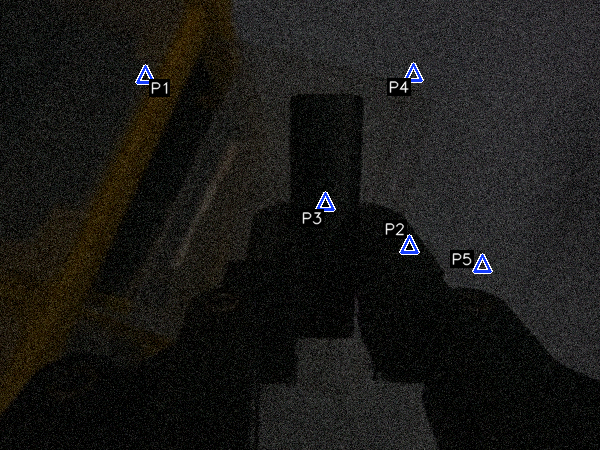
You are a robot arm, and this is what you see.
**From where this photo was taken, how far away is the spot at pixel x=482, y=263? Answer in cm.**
24.1 centimeters.

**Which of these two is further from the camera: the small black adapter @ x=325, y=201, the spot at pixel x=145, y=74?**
The spot at pixel x=145, y=74.

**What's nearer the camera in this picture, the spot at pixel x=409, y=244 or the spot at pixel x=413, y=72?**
The spot at pixel x=409, y=244.

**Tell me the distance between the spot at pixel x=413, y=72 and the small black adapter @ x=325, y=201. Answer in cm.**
23.6 centimeters.

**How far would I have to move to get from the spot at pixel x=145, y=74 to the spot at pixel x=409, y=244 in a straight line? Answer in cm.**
11.9 centimeters.

